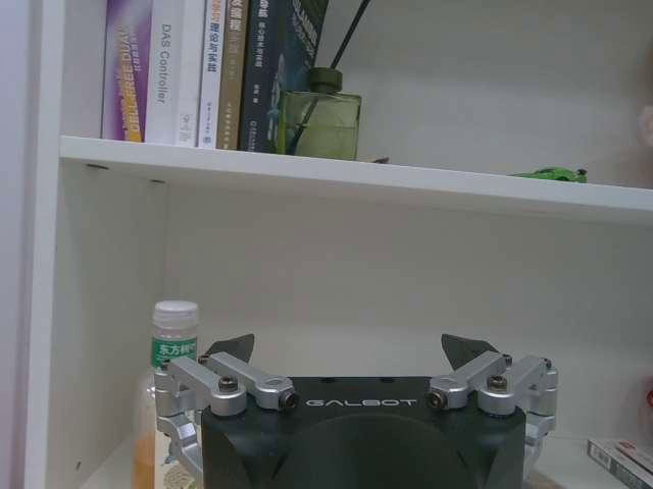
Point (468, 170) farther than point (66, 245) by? 222 mm.
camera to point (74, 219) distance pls 362 mm.
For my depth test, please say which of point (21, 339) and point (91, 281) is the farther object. Point (21, 339).
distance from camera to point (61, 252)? 348 mm.
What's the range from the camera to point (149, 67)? 387 mm.
